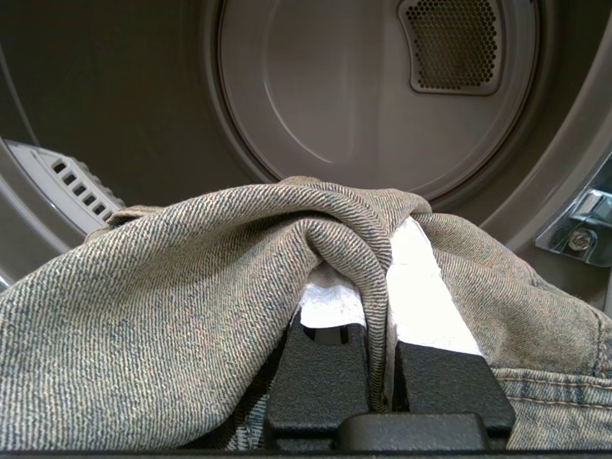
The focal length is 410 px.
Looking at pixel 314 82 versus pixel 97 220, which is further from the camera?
pixel 314 82

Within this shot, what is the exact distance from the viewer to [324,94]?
823 mm

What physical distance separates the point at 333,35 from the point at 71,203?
0.645 m

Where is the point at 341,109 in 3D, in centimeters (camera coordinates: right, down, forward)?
(7.1, -23.7, 82.1)

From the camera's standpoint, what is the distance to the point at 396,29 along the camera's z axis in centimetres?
76.1

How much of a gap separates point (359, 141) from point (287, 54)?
0.221 m

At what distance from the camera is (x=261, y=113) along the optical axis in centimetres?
84.7

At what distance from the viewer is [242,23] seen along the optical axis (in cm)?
80.6

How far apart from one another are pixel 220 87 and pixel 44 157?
0.564 m

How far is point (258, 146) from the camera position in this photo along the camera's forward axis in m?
0.856

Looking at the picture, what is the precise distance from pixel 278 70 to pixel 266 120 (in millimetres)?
100

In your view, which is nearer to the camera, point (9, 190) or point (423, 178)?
point (9, 190)

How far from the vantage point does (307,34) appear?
0.804 meters

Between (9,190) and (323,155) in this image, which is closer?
(9,190)

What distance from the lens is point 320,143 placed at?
33.42 inches

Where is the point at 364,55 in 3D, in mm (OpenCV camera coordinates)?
(112, -332, 789)

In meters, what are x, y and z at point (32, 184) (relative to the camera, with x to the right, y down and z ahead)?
(-0.186, -0.031, 0.293)

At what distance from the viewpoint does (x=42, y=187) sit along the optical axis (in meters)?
0.293

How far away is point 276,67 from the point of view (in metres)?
0.828

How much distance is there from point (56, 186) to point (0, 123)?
0.062 m

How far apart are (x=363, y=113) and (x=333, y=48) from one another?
135 mm
